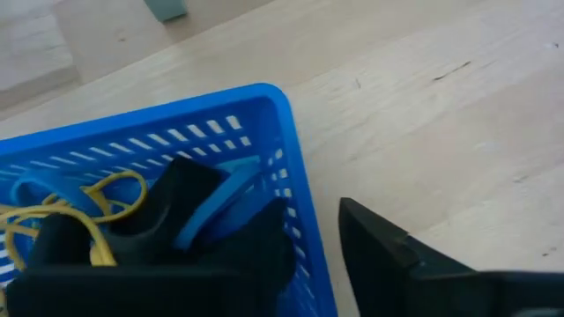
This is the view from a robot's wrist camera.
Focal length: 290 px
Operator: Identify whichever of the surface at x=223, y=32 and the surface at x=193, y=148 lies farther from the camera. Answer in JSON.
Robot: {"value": "surface at x=223, y=32"}
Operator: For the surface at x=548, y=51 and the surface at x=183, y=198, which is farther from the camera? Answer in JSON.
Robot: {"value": "surface at x=548, y=51"}
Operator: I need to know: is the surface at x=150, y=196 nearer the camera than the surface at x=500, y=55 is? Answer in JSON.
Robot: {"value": true}
